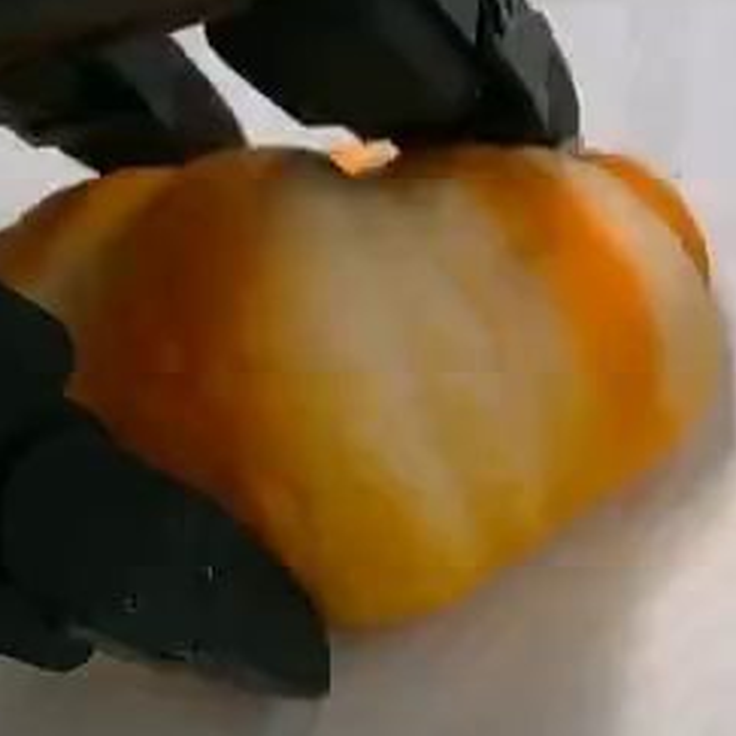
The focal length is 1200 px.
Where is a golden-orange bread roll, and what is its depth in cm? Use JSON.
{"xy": [407, 358], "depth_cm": 13.1}
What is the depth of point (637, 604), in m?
0.146
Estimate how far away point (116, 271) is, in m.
0.130
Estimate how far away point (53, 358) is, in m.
0.099
